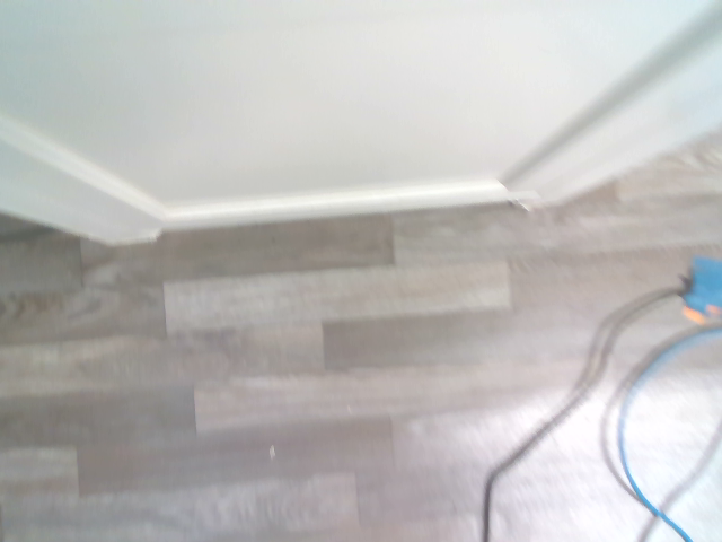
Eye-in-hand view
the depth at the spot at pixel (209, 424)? 877 millimetres
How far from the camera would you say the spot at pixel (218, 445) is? 877 millimetres
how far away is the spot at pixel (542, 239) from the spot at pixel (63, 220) 577 millimetres
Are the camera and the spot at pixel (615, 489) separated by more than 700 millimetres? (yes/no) yes
